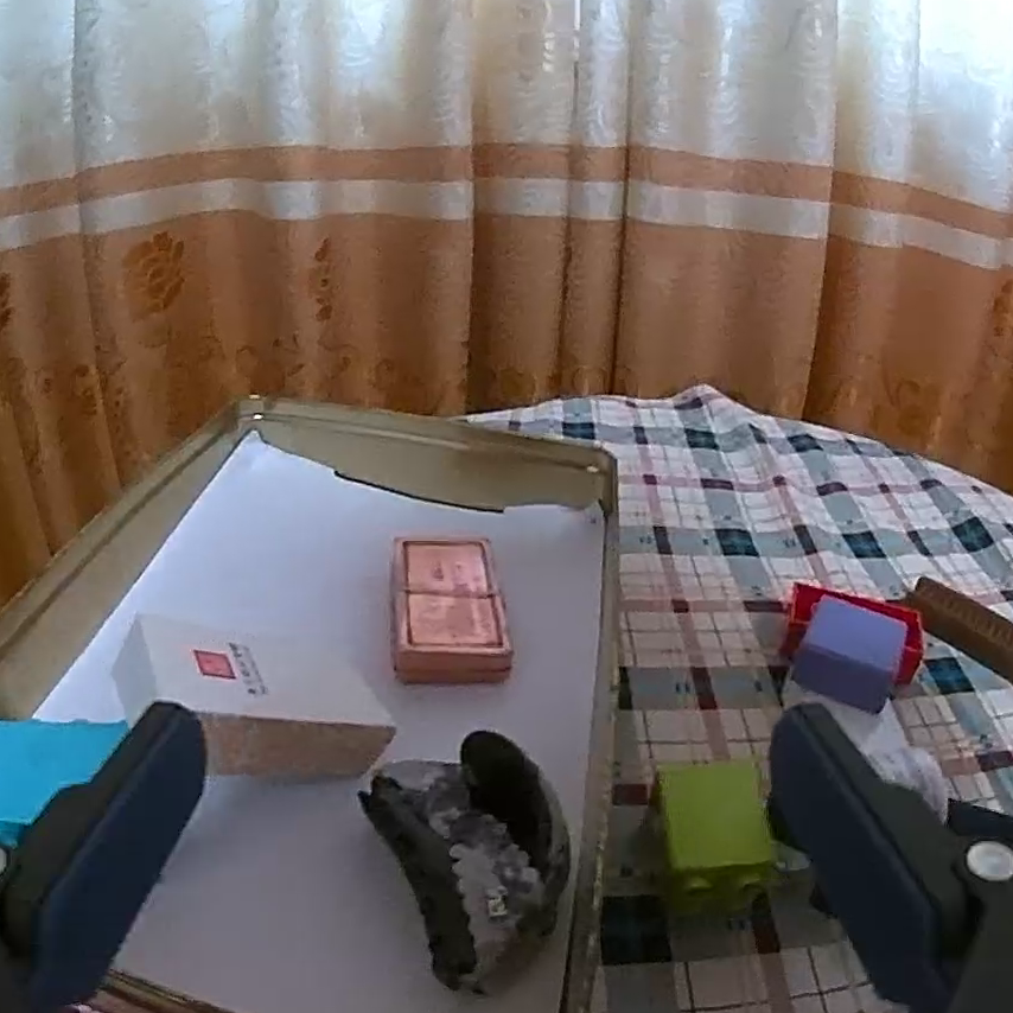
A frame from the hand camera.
### From the viewpoint of someone facing the lens, which side is the green block at pixel column 713, row 829 on when compared to the blue block at pixel column 26, row 771, right or left?
left

### To tow the green block at pixel column 713, row 829 further from the centre of the photo, which side of it should the rope be tied to, right or left?
right

